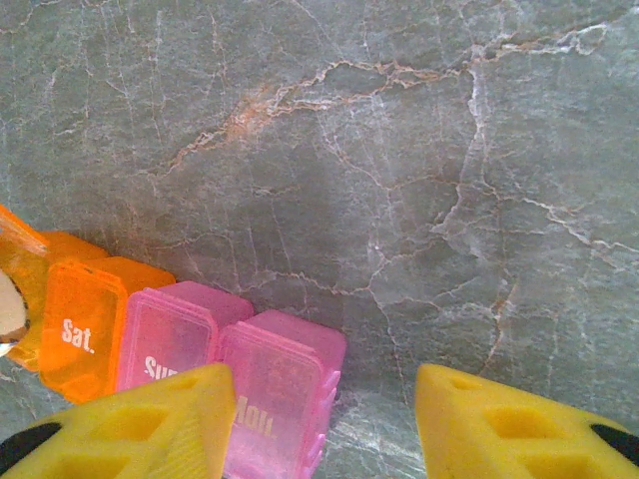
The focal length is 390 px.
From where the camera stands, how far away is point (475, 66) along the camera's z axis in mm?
92

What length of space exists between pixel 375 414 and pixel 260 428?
0.032 meters

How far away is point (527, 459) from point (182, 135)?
4.61 inches

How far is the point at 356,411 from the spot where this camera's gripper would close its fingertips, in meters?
0.022

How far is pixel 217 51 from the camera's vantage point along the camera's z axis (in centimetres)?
11.5

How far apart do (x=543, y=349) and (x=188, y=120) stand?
0.381 ft

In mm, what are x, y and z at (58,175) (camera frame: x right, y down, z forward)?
(-96, -22, 140)

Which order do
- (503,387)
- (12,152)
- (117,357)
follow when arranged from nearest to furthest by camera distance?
(503,387), (117,357), (12,152)

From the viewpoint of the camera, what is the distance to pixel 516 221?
0.091m

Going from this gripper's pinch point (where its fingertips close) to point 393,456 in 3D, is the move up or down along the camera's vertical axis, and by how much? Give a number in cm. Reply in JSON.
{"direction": "down", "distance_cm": 2.5}

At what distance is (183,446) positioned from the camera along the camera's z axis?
0.063m

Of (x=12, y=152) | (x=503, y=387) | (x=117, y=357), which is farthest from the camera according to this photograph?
(x=12, y=152)

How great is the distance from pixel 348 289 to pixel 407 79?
56 millimetres

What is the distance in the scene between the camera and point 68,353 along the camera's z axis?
0.368 feet

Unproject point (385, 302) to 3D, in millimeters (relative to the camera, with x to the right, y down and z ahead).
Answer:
(16, 18, 103)

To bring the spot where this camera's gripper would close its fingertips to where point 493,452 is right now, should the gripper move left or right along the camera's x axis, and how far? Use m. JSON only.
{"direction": "right", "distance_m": 0.025}

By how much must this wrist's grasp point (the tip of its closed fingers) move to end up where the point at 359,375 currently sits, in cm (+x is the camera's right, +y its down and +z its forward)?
(1.0, 0.3, 1.4)

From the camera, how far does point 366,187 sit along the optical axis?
10.3 centimetres

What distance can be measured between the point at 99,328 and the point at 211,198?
48mm

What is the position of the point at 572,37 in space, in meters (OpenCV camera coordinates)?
(0.055, -0.044, 0.085)

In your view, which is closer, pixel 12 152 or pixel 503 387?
pixel 503 387

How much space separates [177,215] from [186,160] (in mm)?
18

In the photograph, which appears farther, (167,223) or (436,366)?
(167,223)

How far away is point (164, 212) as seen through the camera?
0.411 ft

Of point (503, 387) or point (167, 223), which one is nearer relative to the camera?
point (503, 387)

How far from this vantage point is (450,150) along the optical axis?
0.095m

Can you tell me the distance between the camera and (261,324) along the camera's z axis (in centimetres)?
9.9
